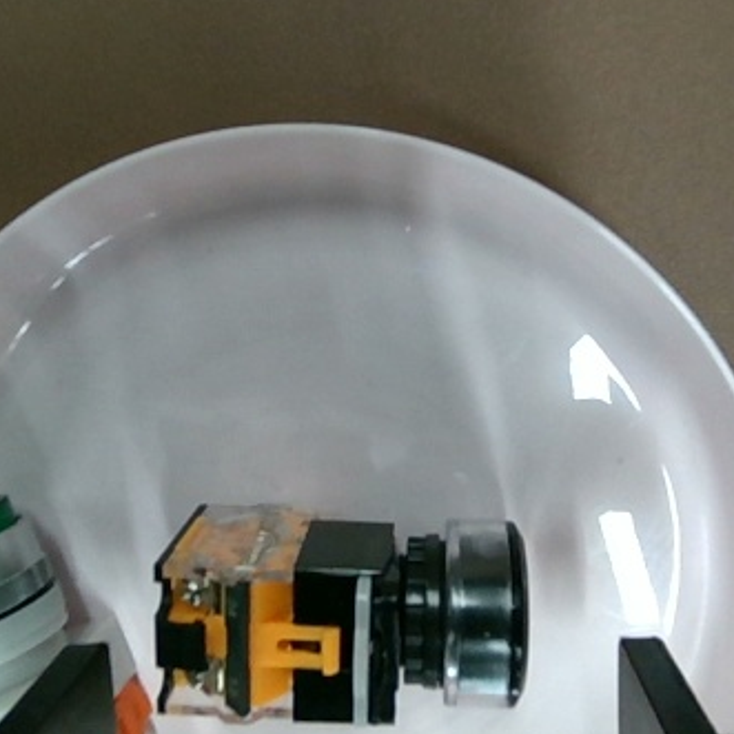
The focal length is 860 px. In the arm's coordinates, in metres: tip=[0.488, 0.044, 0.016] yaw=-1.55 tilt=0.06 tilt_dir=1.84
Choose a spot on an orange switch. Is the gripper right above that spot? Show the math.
Orange switch: at (340, 617)
Going straight down, the gripper lands at: (365, 655)
Offset right in the picture ≈ -0.003 m
Offset up in the picture ≈ 0.014 m
Picture right, in the arm's axes = (cos(yaw), sin(yaw)) = (cos(-1.55), sin(-1.55)) = (0.021, -1.000)
Picture up, in the arm's axes = (-sin(yaw), cos(yaw)) = (1.000, 0.021)
Move = offset right × picture right + offset up × picture up = -0.003 × (0.021, -1.000) + 0.014 × (1.000, 0.021) = (0.014, 0.003) m
Goal = tip + move = (0.488, 0.044) + (0.014, 0.003) = (0.502, 0.047) m
Length of the move = √(0.014² + 0.003²) = 0.014 m
Lined up (within 0.02 m)? 0.014 < 0.02, so yes
